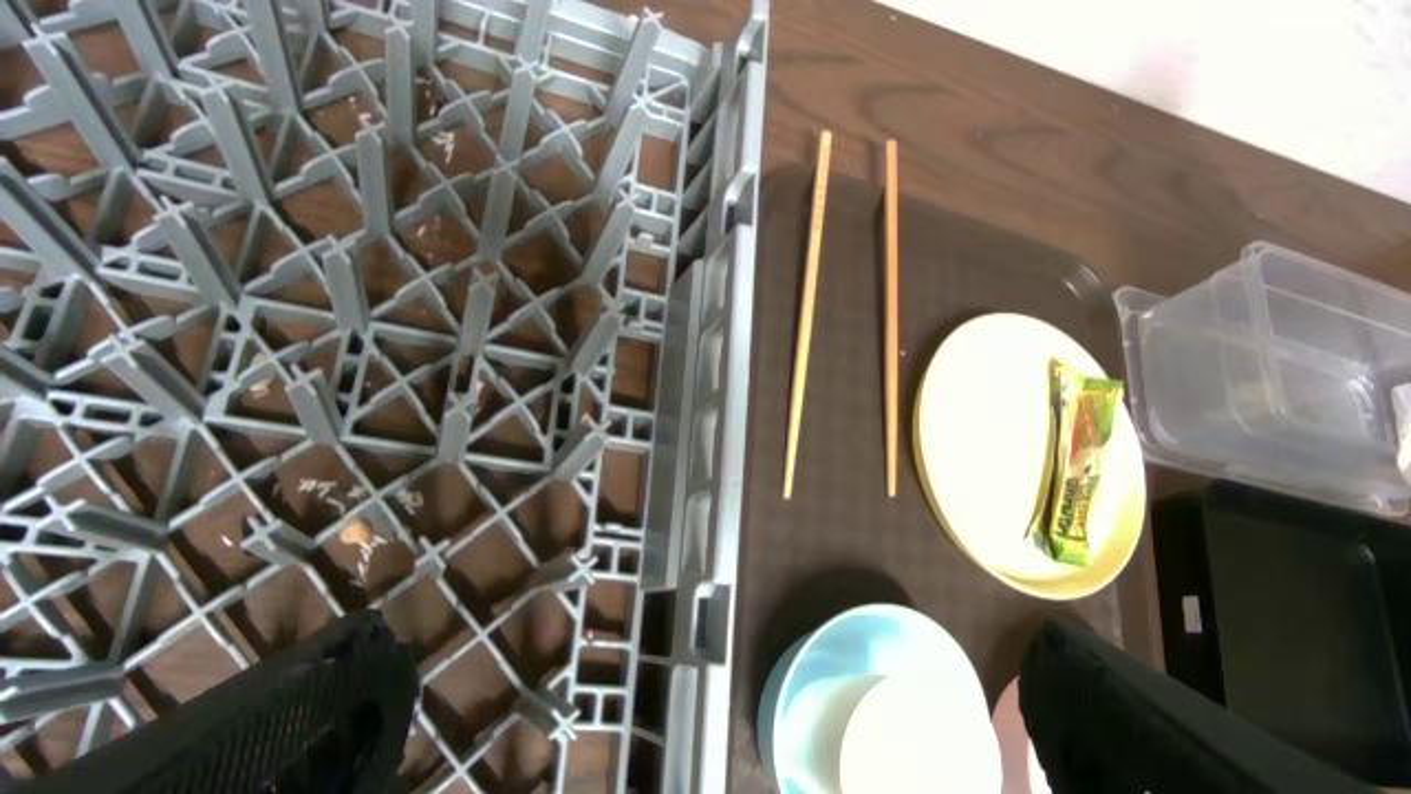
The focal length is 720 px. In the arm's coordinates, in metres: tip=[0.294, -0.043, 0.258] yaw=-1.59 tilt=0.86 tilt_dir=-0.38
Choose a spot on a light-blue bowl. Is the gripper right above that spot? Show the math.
Light-blue bowl: pixel (878, 640)
Spot straight below the gripper: (492, 646)
Gap right in the image ≈ 0.186 m
Gap up in the image ≈ 0.005 m
Image right, in the arm's axes = (cos(yaw), sin(yaw)) = (cos(-1.59), sin(-1.59)) = (-0.019, -1.000)
Image up, in the arm's axes = (-sin(yaw), cos(yaw)) = (1.000, -0.019)
Move = gap right * image right + gap up * image up = 0.186 * (-0.019, -1.000) + 0.005 * (1.000, -0.019) = (0.001, -0.186) m
Goal = tip + move = (0.294, -0.043) + (0.001, -0.186) = (0.295, -0.229) m
Length of the move = sqrt(0.001^2 + (-0.186)^2) = 0.186 m
Lined up (within 0.02 m)? 0.186 >= 0.02, so no
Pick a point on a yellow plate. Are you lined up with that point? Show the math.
Yellow plate: pixel (982, 437)
Spot straight below the gripper: (492, 646)
Gap right in the image ≈ 0.295 m
Gap up in the image ≈ 0.130 m
Image right, in the arm's axes = (cos(yaw), sin(yaw)) = (cos(-1.59), sin(-1.59)) = (-0.019, -1.000)
Image up, in the arm's axes = (-sin(yaw), cos(yaw)) = (1.000, -0.019)
Move = gap right * image right + gap up * image up = 0.295 * (-0.019, -1.000) + 0.130 * (1.000, -0.019) = (0.124, -0.297) m
Goal = tip + move = (0.294, -0.043) + (0.124, -0.297) = (0.418, -0.340) m
Length of the move = sqrt(0.124^2 + (-0.297)^2) = 0.322 m
Lined up (within 0.02 m)? 0.322 >= 0.02, so no
